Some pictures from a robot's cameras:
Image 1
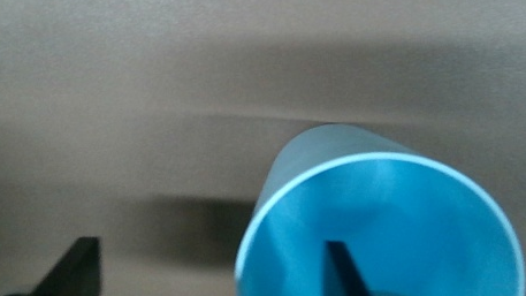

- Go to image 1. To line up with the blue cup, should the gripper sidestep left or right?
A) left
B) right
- B
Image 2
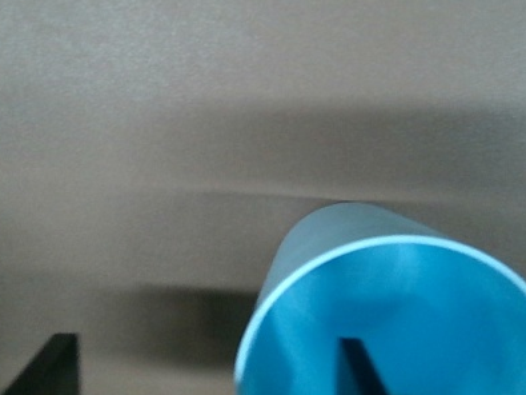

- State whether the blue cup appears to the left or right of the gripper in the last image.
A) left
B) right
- B
